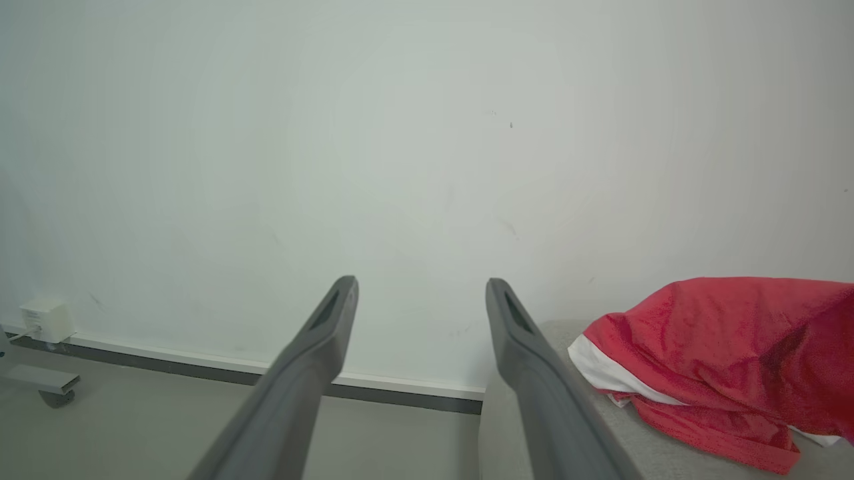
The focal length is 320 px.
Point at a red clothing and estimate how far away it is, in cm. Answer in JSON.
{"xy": [736, 344], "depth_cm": 26.9}
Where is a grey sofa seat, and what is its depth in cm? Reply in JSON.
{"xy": [665, 459], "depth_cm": 25.5}
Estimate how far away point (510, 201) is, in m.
0.545
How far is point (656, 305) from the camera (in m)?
0.313
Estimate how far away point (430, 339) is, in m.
0.670
